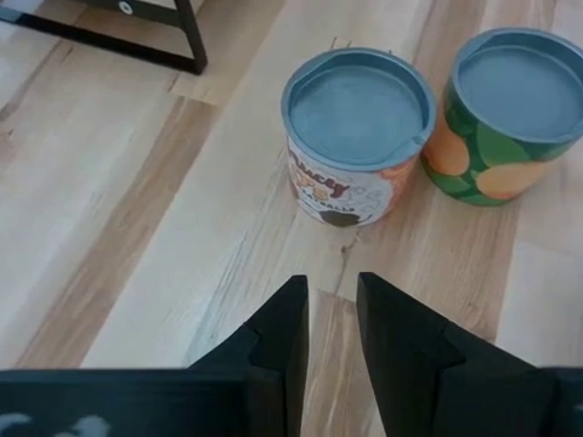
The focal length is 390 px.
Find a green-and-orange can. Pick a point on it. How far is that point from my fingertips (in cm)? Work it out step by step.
Where the fingertips would meet: pixel (331, 291), depth ≈ 11.0 cm
Green-and-orange can: pixel (527, 95), depth ≈ 17.4 cm
Ahead = object depth - fingertip depth = 17.4 - 11.0 = 6.4 cm
Right of the fingertips ≈ 9.4 cm
Down from the fingertips ≈ -7.6 cm
Distance = sqrt(ahead^2 + right^2 + down^2) = sqrt(6.4^2 + 9.4^2 + (-7.6)^2) = 13.7 cm
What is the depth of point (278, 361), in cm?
6.0
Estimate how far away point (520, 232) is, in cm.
20.0
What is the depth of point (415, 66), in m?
0.247
